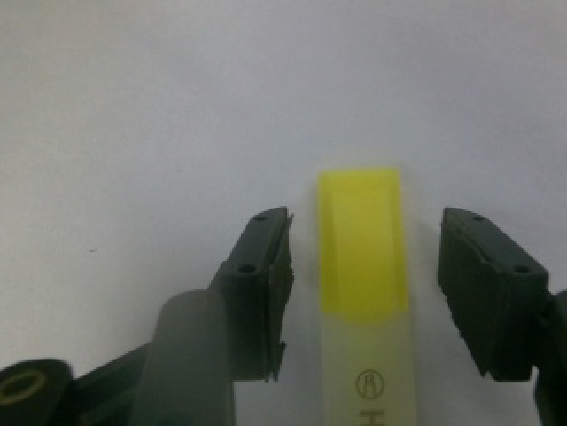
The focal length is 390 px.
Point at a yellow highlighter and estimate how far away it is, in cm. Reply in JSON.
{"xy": [369, 373], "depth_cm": 10.9}
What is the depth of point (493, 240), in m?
0.079
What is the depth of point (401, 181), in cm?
12.0
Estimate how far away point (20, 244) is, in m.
0.119
